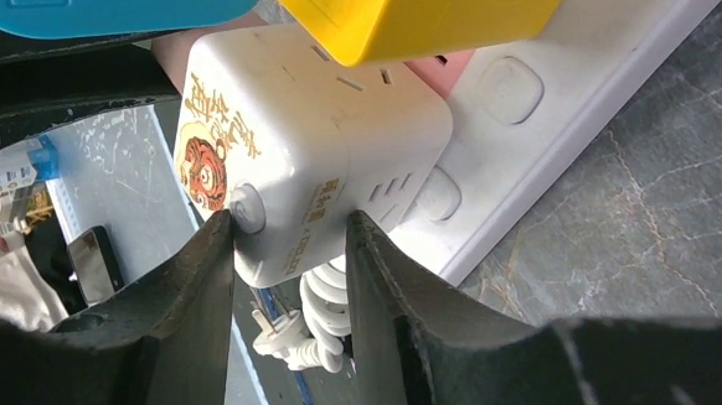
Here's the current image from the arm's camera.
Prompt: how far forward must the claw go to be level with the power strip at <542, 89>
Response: 1.4 centimetres

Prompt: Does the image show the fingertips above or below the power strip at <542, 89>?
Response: Below

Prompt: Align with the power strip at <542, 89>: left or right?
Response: Right

